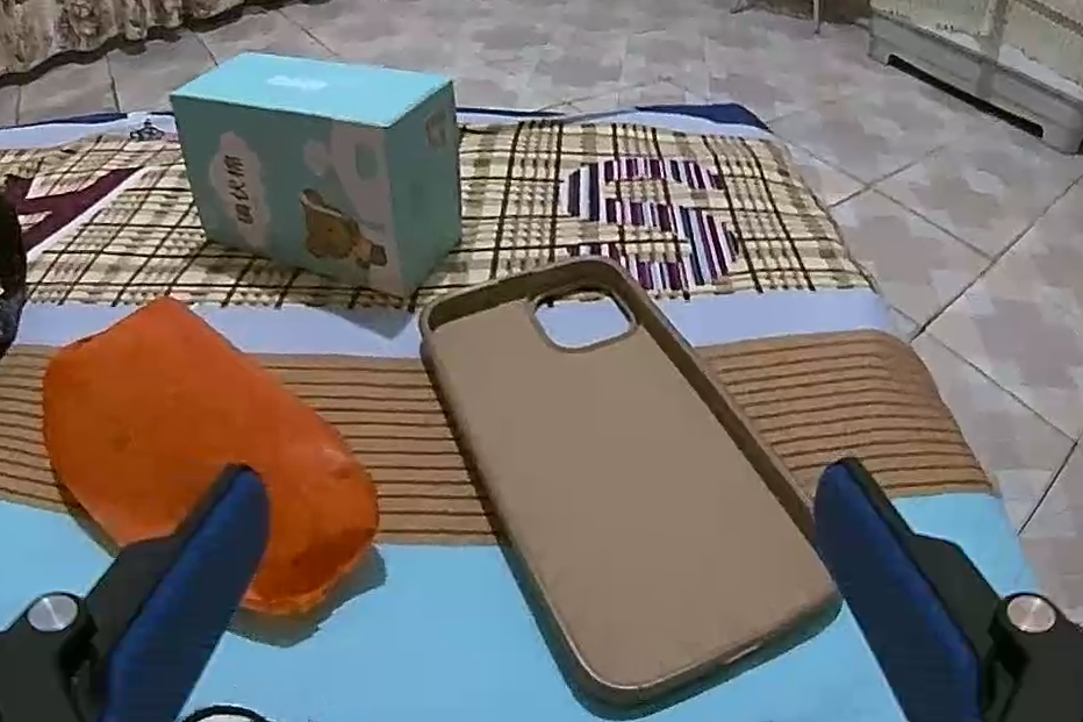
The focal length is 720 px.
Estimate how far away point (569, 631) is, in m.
0.15
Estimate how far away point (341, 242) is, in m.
0.25
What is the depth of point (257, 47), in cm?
190.0
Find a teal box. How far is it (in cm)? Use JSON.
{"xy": [318, 166], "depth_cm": 23.9}
